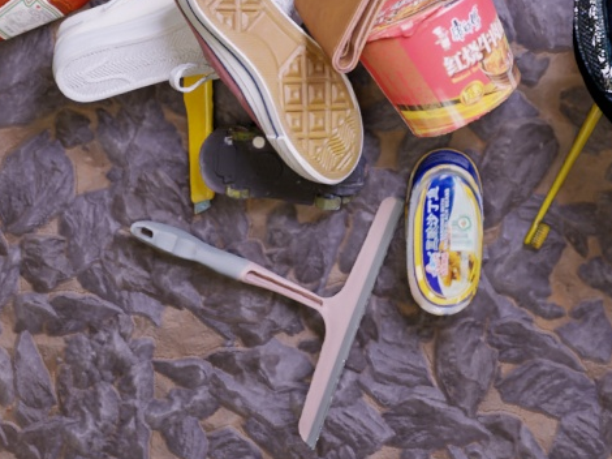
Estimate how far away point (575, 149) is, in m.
1.08
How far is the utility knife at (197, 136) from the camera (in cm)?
114.8
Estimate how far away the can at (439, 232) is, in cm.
110.2
